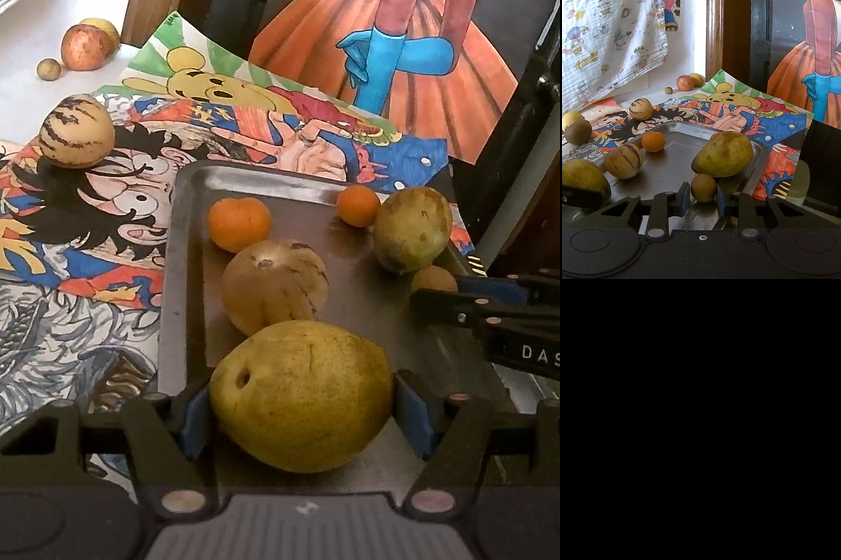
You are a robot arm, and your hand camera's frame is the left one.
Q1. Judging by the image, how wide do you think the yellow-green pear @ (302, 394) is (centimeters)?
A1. 5.5

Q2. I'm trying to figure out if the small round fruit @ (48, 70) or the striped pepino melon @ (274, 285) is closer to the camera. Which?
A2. striped pepino melon

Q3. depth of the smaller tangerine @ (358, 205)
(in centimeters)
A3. 30.1

